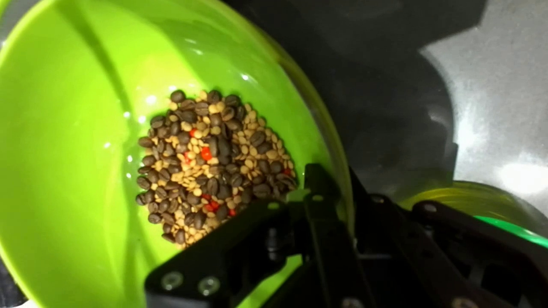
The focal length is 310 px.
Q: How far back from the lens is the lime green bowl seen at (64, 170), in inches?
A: 7.4 inches
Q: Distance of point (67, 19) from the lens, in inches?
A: 5.5 inches
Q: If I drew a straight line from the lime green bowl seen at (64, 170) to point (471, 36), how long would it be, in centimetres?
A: 24.0 centimetres
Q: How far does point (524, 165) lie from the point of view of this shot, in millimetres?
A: 170 millimetres
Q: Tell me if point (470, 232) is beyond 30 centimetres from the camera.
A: no
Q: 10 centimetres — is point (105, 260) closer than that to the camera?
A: no
